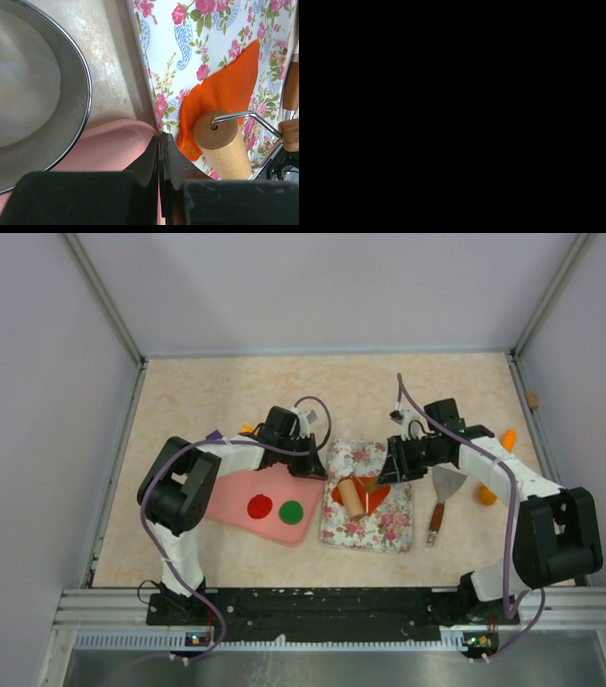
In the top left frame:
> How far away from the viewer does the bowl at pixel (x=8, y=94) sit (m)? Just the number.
0.095
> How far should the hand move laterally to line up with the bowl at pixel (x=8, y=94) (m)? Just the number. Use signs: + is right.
-0.074
